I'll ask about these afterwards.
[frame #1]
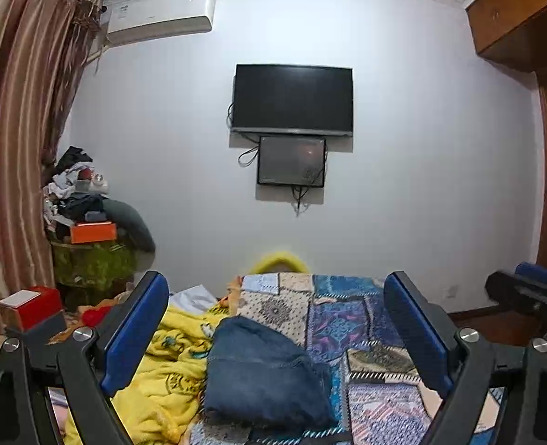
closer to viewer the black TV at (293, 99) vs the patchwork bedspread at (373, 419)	the patchwork bedspread
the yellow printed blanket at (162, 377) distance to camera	0.54 metres
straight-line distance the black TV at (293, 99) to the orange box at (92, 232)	1.38 metres
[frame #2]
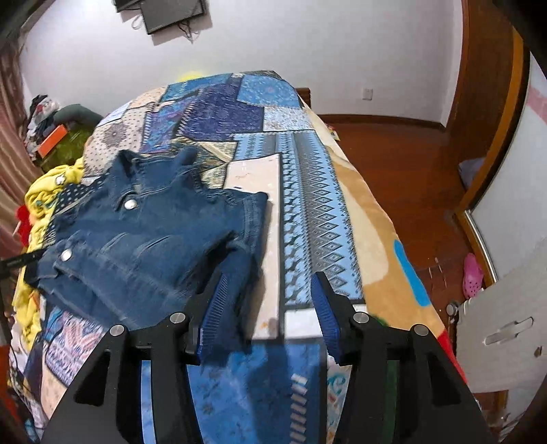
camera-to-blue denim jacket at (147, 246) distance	0.18 metres
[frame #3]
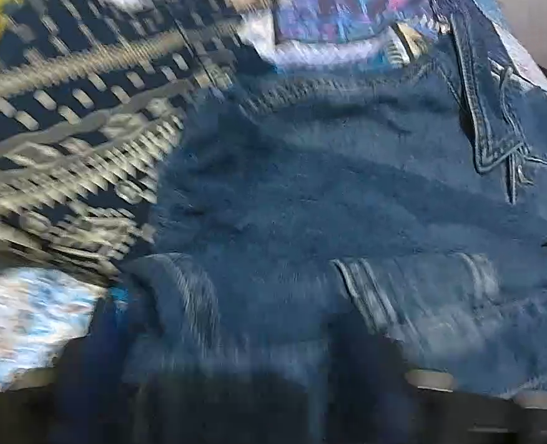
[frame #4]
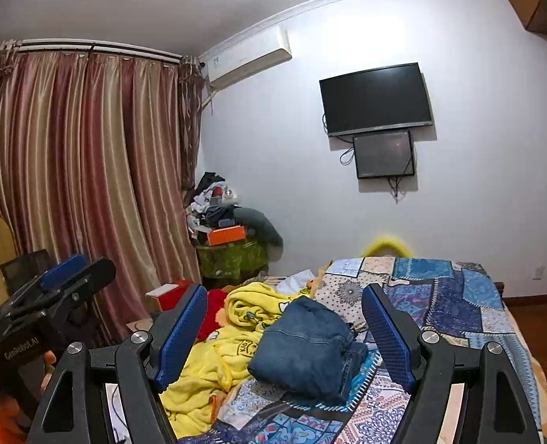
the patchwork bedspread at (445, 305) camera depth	0.61 metres
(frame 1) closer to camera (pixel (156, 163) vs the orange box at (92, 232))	the orange box at (92, 232)
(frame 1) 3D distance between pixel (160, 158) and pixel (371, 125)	1.38 metres
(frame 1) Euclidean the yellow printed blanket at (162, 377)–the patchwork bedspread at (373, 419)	0.45 metres
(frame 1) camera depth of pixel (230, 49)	1.64 metres
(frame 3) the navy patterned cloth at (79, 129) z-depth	0.20 metres
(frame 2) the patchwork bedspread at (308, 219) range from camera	0.25 metres
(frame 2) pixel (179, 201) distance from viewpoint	0.29 metres
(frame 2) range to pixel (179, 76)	1.10 metres
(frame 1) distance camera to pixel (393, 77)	1.60 metres
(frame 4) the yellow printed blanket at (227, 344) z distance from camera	0.66 metres
